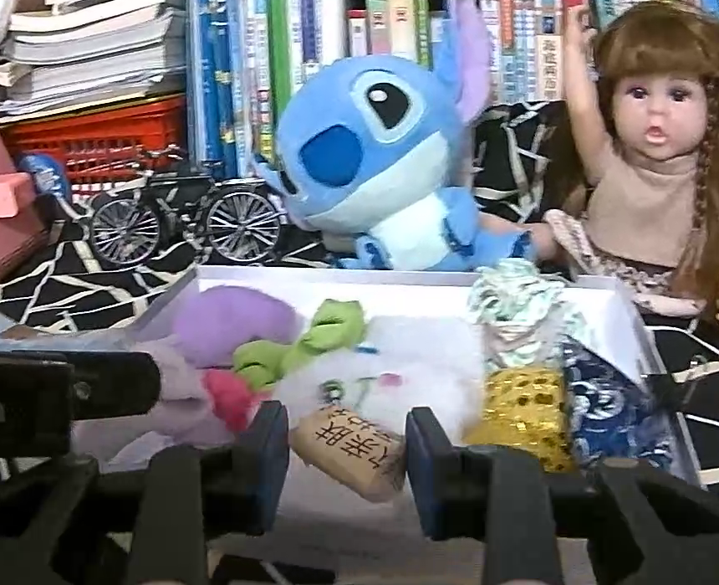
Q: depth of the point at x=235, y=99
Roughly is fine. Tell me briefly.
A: The point at x=235, y=99 appears at a camera distance of 544 mm.
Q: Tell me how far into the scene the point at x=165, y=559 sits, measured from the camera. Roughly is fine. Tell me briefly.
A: The point at x=165, y=559 lies at roughly 69 mm from the camera.
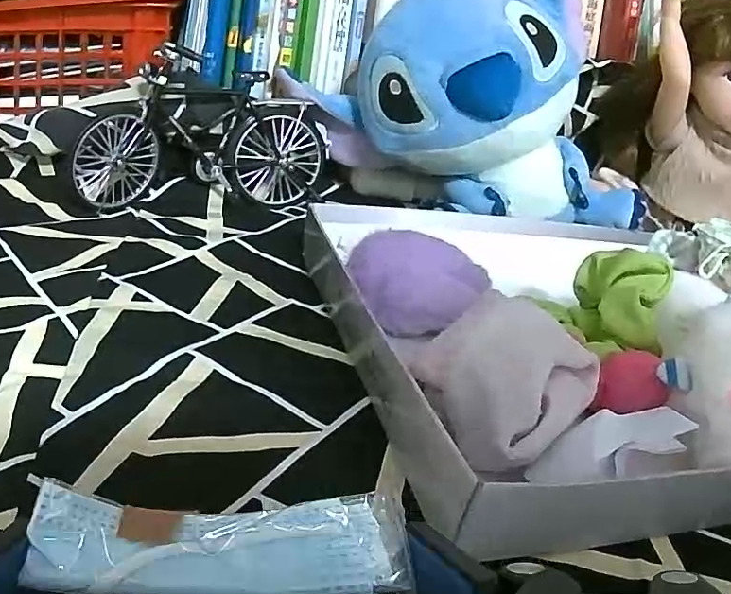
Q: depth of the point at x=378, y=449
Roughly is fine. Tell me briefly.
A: The point at x=378, y=449 appears at a camera distance of 264 mm.
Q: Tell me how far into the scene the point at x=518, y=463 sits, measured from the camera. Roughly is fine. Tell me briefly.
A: The point at x=518, y=463 lies at roughly 222 mm from the camera.
